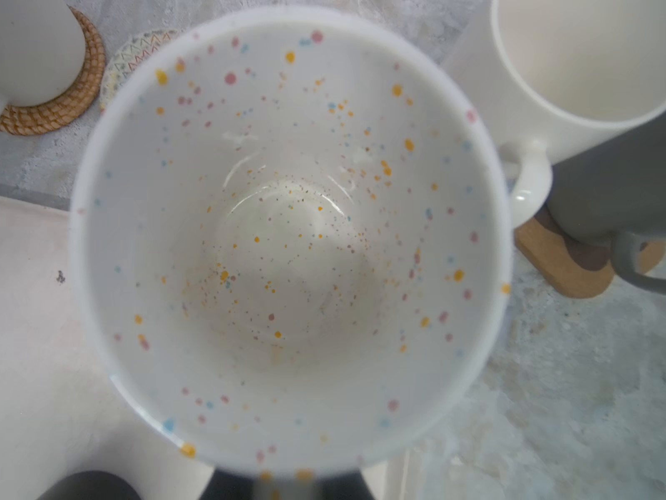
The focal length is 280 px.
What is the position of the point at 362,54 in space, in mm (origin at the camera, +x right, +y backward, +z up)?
(6, -63, 40)

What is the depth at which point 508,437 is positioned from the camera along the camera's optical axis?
0.710 ft

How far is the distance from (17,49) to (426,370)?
0.259 meters

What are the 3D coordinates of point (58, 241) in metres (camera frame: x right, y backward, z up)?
(-0.193, -0.168, 0.006)

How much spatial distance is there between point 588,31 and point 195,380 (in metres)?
0.225

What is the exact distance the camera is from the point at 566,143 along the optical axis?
135 millimetres

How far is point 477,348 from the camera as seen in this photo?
0.061m

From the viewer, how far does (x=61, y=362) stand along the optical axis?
159 mm

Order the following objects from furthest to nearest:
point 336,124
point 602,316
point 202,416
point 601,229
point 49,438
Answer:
1. point 602,316
2. point 601,229
3. point 49,438
4. point 336,124
5. point 202,416

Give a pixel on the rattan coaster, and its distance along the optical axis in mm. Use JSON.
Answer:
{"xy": [64, 112], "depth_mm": 178}

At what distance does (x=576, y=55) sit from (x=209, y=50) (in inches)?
7.70

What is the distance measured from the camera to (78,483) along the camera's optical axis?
141 millimetres

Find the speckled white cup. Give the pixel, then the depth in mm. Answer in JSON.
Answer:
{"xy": [287, 242], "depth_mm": 136}

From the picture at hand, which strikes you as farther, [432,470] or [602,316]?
[602,316]

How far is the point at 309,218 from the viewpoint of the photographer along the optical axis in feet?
0.454

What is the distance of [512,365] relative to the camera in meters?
0.224

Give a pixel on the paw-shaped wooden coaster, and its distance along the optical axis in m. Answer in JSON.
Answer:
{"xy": [569, 268], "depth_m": 0.237}

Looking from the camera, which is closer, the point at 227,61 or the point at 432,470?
the point at 227,61

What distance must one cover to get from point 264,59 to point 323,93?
0.018 m

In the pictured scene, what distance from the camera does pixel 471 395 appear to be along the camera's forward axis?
215mm
